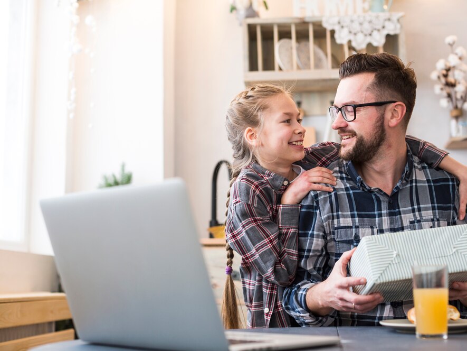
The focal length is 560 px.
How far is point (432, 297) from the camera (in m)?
0.84
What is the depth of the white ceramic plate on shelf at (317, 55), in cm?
317.4
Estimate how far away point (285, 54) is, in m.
3.12
